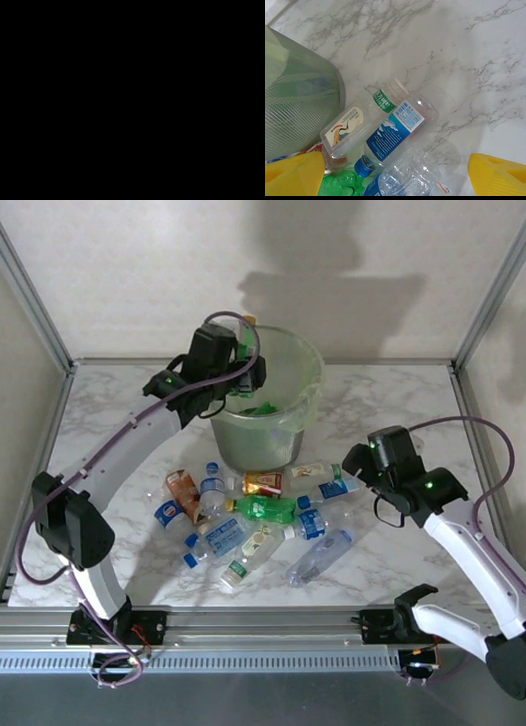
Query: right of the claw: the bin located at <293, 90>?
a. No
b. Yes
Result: a
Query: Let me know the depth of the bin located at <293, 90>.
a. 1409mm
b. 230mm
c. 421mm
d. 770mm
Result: b
